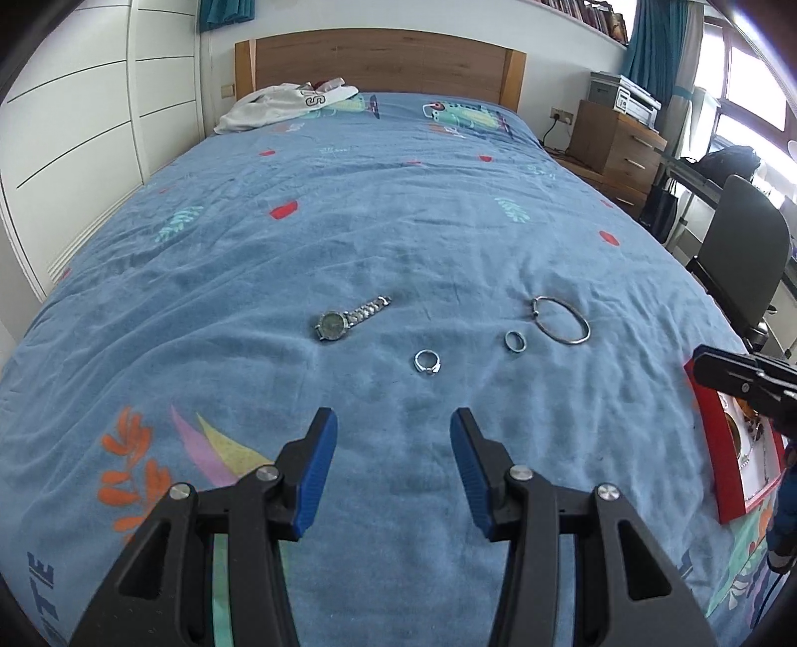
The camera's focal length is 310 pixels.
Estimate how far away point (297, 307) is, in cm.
25.2
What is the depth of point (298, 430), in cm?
18.5
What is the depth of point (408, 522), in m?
0.16
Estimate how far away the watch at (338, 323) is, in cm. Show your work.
Real size ≈ 5.5 cm
Endpoints: (316, 331), (379, 311)
Size in pixels = √((379 - 316)² + (331 - 311)²) = 66 px
Depth = focal length · real size / size in pixels = 310 · 5.5 / 66 = 25.8 cm
